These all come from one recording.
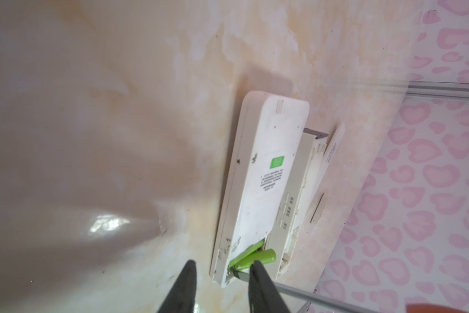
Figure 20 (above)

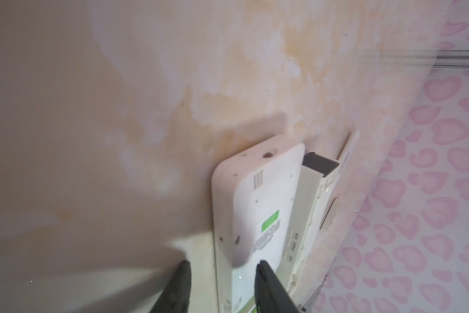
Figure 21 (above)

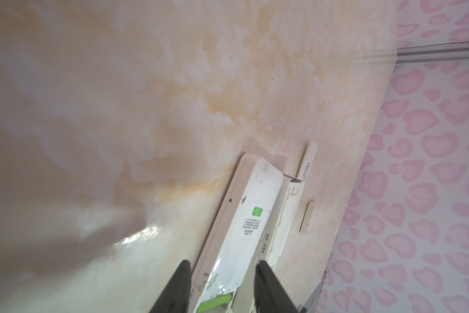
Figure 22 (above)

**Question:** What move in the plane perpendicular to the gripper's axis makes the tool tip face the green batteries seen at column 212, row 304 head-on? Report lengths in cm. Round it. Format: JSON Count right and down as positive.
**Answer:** {"right_cm": -1, "down_cm": 7}

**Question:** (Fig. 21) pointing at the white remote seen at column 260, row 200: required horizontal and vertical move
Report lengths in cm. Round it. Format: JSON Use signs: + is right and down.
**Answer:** {"right_cm": 2, "down_cm": -4}

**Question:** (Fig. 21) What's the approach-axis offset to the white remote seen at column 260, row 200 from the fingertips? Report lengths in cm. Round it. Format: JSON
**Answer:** {"estimate_cm": 1}

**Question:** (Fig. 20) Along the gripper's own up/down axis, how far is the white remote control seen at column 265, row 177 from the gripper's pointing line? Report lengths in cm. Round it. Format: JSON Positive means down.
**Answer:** {"down_cm": -3}

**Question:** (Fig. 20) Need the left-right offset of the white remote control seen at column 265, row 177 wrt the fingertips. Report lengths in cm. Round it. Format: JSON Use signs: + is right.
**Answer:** {"right_cm": 3}

